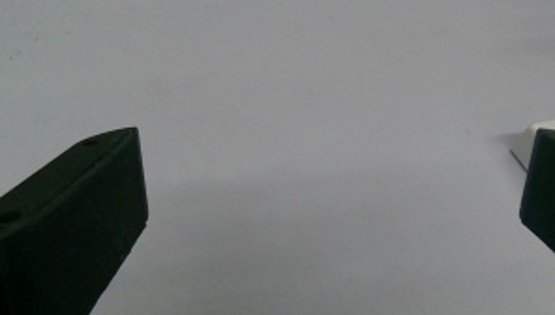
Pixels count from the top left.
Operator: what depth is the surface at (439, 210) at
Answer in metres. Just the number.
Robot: 0.176
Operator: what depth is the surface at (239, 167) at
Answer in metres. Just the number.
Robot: 0.181
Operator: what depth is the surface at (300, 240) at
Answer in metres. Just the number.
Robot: 0.164
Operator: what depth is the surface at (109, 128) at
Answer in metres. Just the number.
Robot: 0.187
